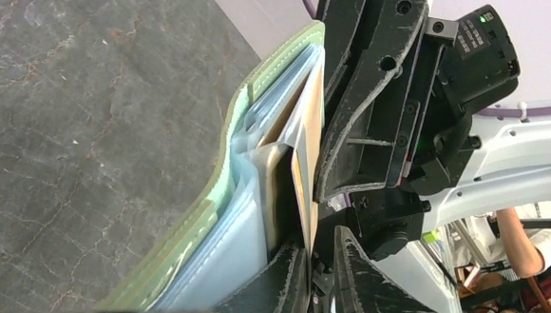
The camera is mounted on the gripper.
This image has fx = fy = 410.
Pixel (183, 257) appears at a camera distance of 88 mm.
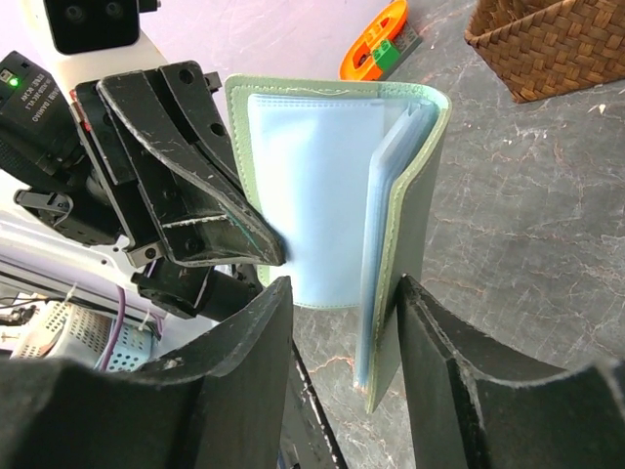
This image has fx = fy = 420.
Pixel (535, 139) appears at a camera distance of 320 mm.
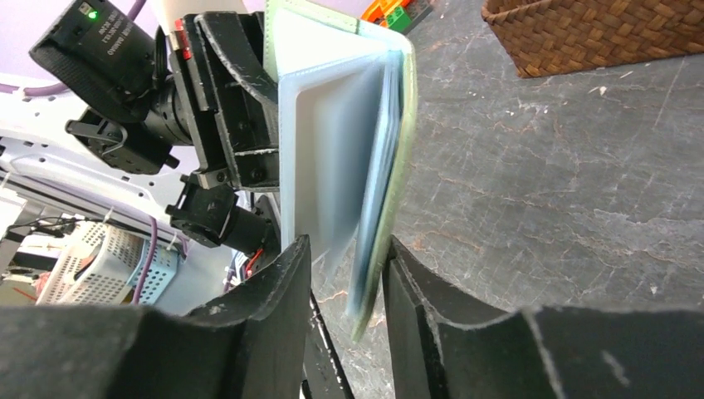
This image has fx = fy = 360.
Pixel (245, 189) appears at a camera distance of 215 mm.
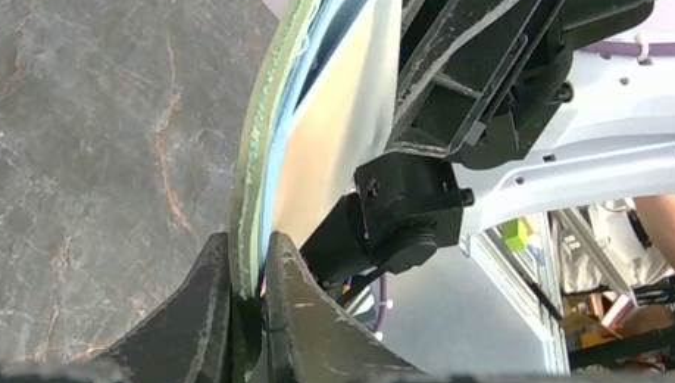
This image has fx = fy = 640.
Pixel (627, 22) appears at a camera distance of 328 mm.
